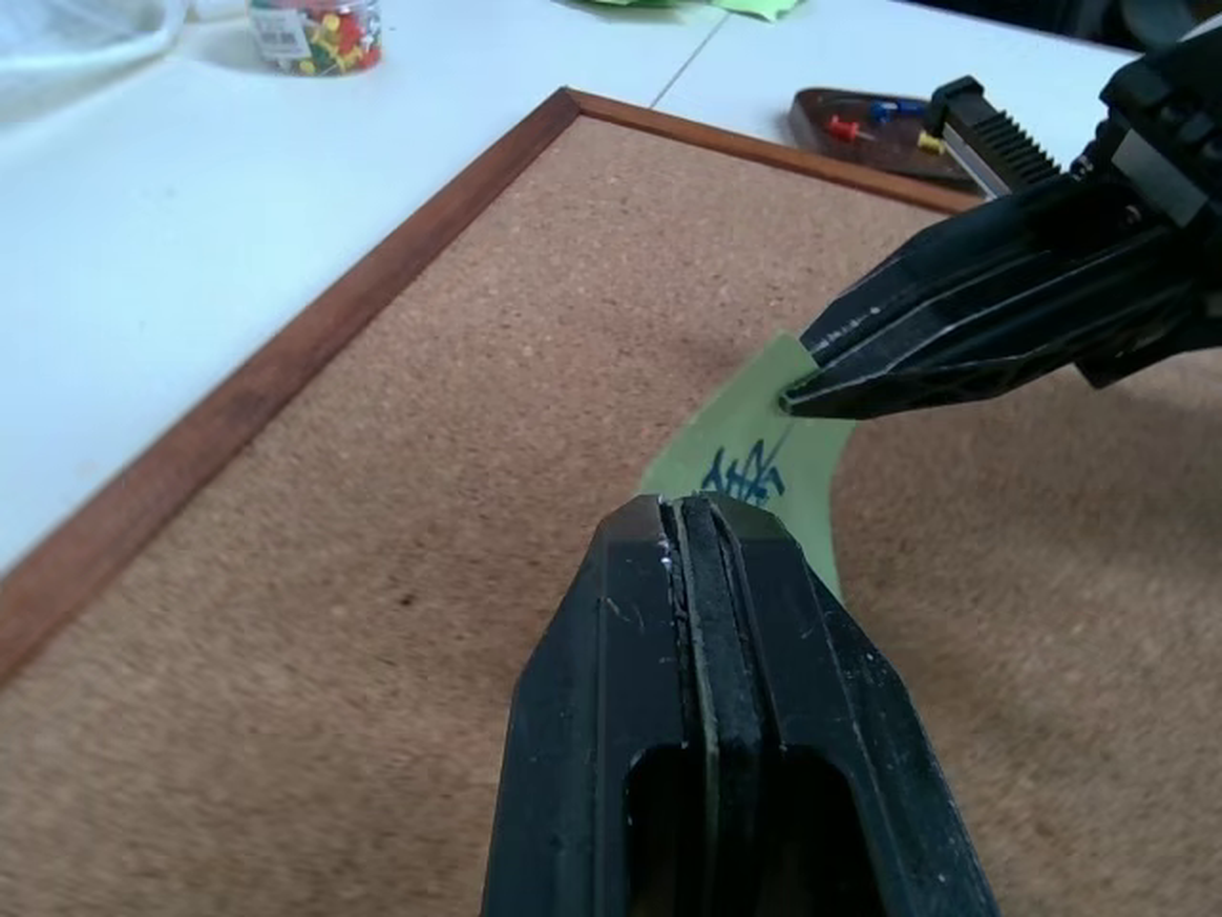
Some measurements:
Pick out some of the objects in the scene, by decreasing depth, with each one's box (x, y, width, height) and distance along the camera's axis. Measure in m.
- colorful pushpin: [869, 99, 57, 25], 0.364 m
- colorful pushpin: [827, 115, 49, 28], 0.343 m
- brown tray: [789, 88, 192, 109], 0.337 m
- cork board: [0, 117, 1222, 800], 0.136 m

